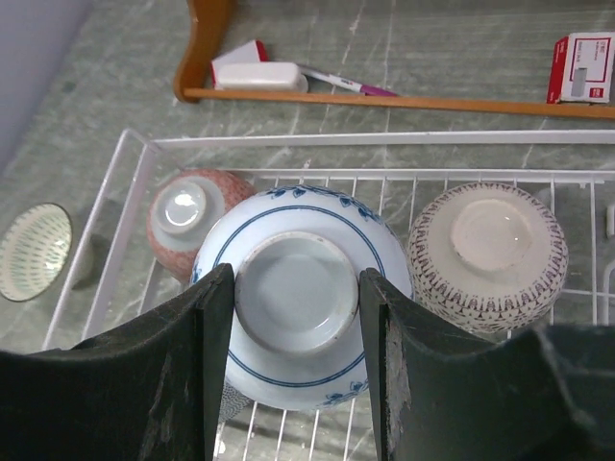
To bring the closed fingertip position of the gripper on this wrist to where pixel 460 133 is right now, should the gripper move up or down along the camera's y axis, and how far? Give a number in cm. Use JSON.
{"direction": "up", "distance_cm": 8.2}

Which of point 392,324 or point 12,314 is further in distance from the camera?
point 12,314

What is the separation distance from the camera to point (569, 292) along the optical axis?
300 mm

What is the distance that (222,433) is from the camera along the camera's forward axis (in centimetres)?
35.4

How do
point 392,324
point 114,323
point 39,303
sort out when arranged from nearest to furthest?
point 392,324, point 114,323, point 39,303

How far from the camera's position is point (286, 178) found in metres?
0.40

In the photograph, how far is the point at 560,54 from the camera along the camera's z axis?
0.34 metres

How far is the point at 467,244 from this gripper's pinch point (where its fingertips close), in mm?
134

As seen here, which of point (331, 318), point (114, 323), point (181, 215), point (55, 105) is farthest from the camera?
point (55, 105)

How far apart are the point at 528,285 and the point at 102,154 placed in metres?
0.54

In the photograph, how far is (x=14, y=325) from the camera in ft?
1.58

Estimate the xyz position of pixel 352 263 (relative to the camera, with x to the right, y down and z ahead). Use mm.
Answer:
(15, 14, 151)

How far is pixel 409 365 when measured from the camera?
70mm

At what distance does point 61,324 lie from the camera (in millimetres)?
457

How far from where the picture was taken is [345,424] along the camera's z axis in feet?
1.06

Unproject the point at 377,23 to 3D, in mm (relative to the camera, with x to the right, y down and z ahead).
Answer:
(75, -244, 449)

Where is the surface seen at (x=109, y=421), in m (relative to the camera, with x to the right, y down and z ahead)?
(-0.034, 0.032, 0.061)

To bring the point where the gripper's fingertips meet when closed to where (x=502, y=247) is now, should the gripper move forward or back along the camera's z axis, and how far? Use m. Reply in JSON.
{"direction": "forward", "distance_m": 0.081}

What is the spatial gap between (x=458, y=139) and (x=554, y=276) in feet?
0.36

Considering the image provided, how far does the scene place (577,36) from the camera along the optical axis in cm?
33.8

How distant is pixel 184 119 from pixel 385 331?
0.48 m

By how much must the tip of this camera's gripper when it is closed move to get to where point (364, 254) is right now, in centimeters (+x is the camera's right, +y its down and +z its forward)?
(2.4, -0.6, 0.6)

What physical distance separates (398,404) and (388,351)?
1.2 centimetres

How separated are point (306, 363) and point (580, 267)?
27.3cm

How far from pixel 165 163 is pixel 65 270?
0.18 m

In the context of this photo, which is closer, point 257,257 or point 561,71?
point 257,257

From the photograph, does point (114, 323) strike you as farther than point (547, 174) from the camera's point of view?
Yes
